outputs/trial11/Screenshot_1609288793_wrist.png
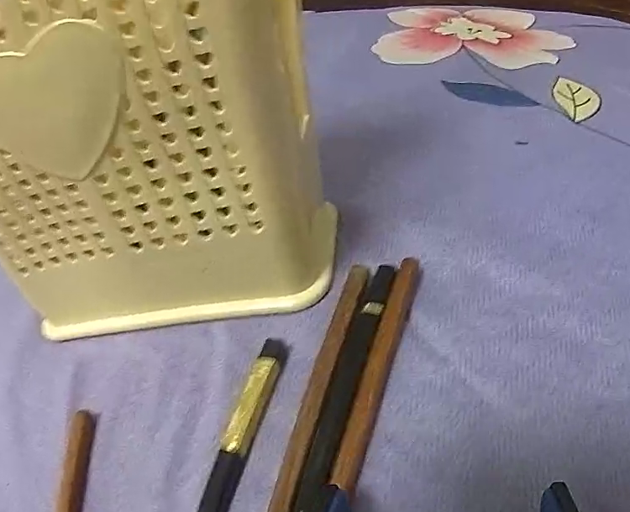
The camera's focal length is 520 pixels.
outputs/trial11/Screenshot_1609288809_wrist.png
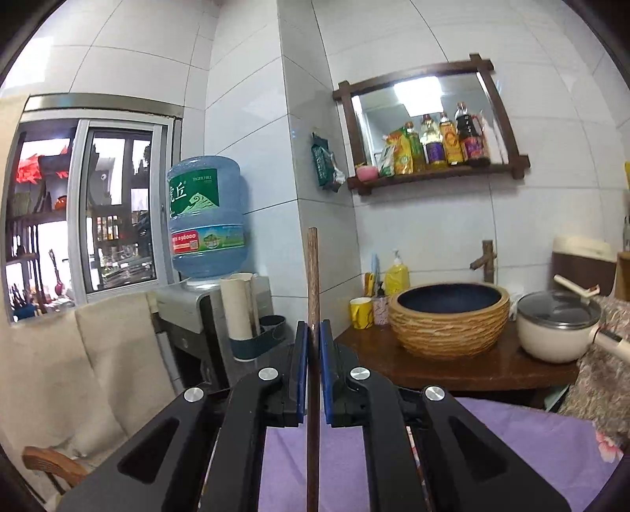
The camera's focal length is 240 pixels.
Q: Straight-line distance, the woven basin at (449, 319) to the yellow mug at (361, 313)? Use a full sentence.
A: The direct distance between the woven basin at (449, 319) and the yellow mug at (361, 313) works out to 0.427 meters.
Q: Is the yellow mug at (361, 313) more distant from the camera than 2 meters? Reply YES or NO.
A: NO
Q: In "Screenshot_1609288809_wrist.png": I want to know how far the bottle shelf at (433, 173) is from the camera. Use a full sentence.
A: The estimated depth of the bottle shelf at (433, 173) from the camera is 0.760 meters.
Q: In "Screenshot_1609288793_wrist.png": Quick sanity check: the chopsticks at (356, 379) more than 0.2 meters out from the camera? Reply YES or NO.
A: NO
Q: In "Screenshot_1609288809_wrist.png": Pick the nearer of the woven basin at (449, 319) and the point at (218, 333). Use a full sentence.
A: Of the woven basin at (449, 319) and the point at (218, 333), the camera is closer to the woven basin at (449, 319).
